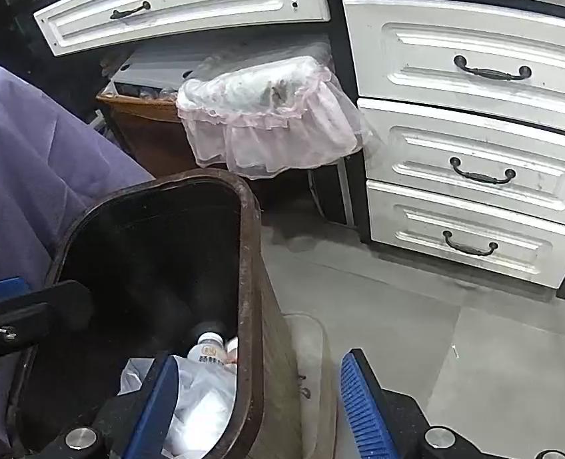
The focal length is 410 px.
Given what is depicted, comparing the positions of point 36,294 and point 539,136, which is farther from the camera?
point 539,136

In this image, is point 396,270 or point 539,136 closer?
point 539,136

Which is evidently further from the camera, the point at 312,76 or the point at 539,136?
the point at 312,76

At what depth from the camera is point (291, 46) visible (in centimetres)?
71.8

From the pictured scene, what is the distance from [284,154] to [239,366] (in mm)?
558

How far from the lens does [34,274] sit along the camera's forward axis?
33.1 cm

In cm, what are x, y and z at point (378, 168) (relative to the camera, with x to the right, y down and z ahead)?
(17.5, -11.1, 72.6)

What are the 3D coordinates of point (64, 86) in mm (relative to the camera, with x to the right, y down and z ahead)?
(-926, -634, 1513)

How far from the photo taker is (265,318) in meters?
0.314

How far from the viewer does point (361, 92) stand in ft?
2.074

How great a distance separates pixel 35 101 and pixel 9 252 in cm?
18.9

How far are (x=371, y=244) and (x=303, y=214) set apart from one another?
20.9 centimetres

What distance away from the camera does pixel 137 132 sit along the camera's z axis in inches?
41.68

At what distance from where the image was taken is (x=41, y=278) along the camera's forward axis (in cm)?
34.2

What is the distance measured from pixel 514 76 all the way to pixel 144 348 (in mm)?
604

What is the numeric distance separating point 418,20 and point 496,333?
0.608 m

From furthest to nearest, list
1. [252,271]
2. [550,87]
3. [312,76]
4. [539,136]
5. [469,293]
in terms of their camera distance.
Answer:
[469,293] → [312,76] → [539,136] → [550,87] → [252,271]

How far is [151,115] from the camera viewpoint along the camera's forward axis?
0.958 metres

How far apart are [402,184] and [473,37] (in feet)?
1.028

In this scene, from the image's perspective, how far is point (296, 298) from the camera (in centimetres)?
90.9

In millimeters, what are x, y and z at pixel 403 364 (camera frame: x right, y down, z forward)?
(240, 259, 749)

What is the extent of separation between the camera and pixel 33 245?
0.333 meters

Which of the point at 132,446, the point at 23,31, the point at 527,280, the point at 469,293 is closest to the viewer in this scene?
the point at 132,446
